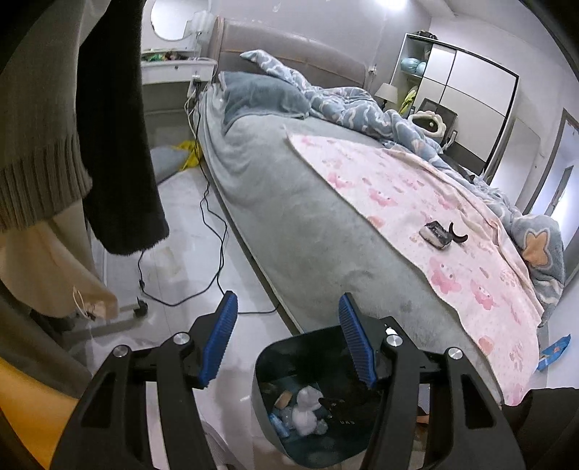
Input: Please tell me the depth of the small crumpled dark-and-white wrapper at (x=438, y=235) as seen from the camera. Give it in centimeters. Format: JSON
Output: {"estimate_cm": 31.6}
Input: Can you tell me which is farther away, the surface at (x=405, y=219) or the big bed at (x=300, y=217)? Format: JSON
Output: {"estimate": "big bed at (x=300, y=217)"}
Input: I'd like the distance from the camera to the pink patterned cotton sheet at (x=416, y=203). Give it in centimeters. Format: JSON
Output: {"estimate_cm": 44.4}
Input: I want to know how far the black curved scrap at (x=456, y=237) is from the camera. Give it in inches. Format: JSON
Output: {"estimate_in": 14.3}
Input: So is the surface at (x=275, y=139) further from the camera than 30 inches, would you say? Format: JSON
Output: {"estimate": false}
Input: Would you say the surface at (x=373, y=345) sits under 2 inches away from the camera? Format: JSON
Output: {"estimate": false}
